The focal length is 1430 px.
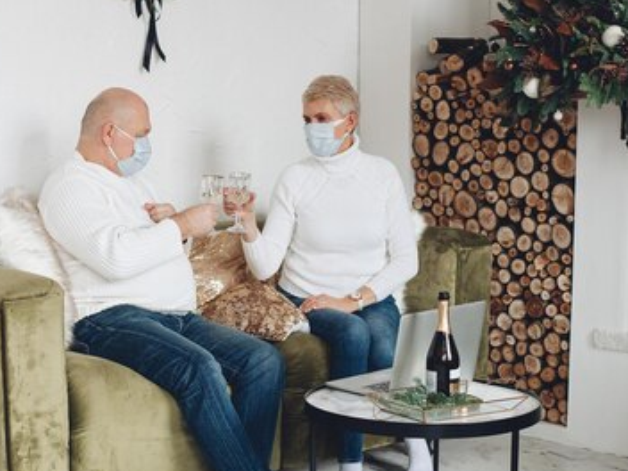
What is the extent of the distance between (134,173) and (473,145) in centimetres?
139

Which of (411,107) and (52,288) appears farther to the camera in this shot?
(411,107)

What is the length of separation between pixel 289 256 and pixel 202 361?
2.53 feet

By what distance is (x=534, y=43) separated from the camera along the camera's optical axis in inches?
173

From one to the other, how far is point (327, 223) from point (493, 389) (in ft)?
2.92

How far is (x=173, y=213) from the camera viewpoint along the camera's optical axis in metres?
4.05

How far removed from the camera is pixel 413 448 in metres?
4.20

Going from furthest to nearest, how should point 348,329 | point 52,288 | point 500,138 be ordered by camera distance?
point 500,138, point 348,329, point 52,288

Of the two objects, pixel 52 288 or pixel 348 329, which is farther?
pixel 348 329

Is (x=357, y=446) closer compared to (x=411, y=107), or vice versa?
(x=357, y=446)

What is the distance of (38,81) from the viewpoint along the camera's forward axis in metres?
4.30

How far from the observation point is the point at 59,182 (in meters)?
3.80

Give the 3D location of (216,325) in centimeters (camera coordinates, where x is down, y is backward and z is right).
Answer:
(25, -394, -27)

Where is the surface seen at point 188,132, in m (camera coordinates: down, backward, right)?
(-0.34, -4.77, -0.42)

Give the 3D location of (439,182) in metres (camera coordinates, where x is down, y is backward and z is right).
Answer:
(-0.19, -5.09, 0.44)

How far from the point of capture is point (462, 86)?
4.93m

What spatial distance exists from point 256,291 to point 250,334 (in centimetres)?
17

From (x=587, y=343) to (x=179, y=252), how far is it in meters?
1.50

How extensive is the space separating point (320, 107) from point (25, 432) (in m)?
1.35

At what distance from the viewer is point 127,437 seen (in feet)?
11.7

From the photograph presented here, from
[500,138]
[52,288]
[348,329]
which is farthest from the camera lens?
[500,138]

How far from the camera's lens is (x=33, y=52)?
428cm

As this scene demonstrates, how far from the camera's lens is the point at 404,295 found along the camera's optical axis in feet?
15.0
